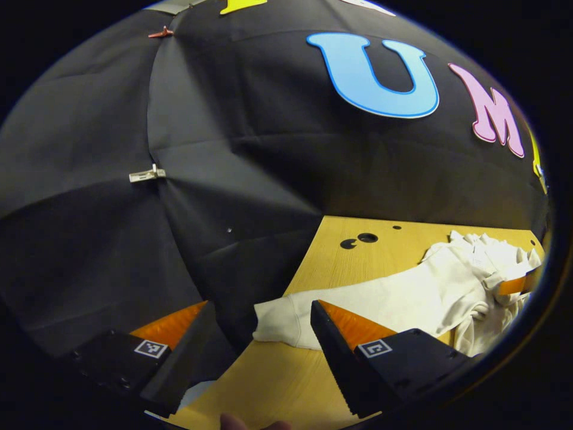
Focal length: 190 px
straight-line distance point [366, 116] to point [252, 271] (inches): 24
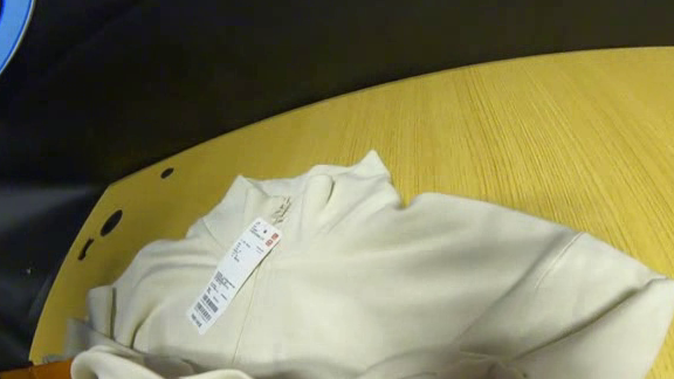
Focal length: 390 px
straight-line distance point [447, 129] to point [267, 294] (inches): 9
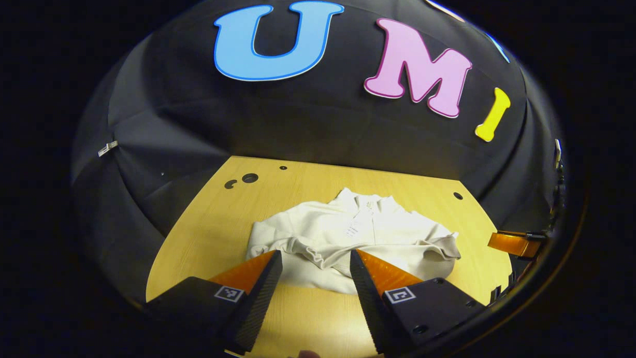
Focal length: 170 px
straight-line distance point [399, 146] to point [199, 225] (inches): 26
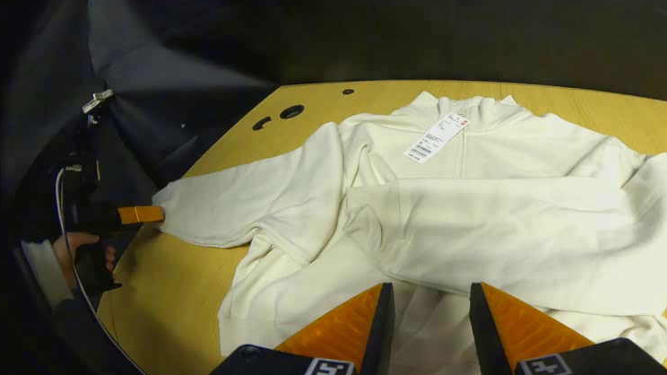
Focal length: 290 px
straight-line distance point [309, 108] to point [281, 143] (inches): 5
